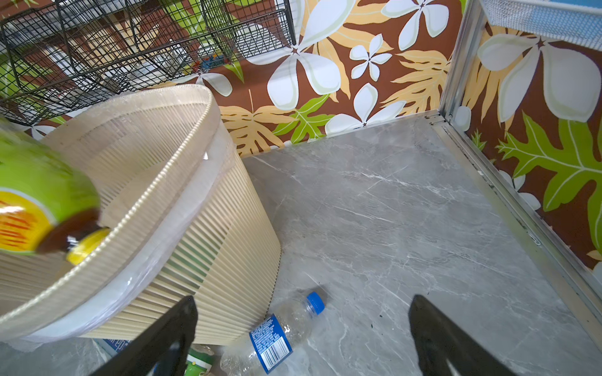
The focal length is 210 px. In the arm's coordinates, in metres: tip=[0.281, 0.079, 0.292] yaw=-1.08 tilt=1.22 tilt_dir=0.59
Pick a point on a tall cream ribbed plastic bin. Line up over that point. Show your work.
Tall cream ribbed plastic bin: pixel (191, 240)
Going straight down, the gripper lands at: (351, 364)
Gap right in the image: about -0.107 m
Gap up in the image: about 0.067 m
Image right, in the arm's axes = (cos(yaw), sin(yaw)) = (cos(-1.08), sin(-1.08)) = (0.471, -0.882)
Image up, in the arm's axes = (-sin(yaw), cos(yaw)) = (0.882, 0.471)
Move = gap right * image right + gap up * image up = -0.107 * (0.471, -0.882) + 0.067 * (0.882, 0.471) = (0.009, 0.126) m
New position = tip + move = (0.281, 0.079) + (0.009, 0.126) = (0.290, 0.205) m
Distance to move = sqrt(0.009^2 + 0.126^2) = 0.126 m
Already lined up (within 0.02 m)? 0.126 >= 0.02, so no
